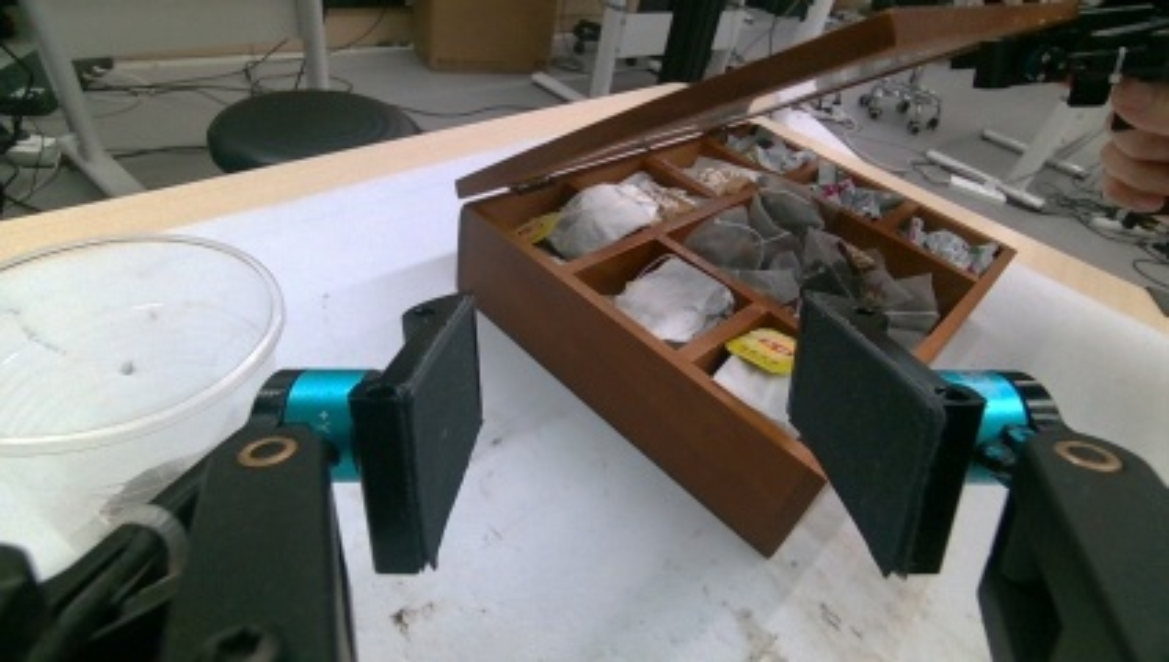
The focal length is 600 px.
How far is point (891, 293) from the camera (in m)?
0.302
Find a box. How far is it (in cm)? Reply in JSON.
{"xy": [489, 34], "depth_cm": 238.6}
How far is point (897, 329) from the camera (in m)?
0.287
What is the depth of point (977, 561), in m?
0.240
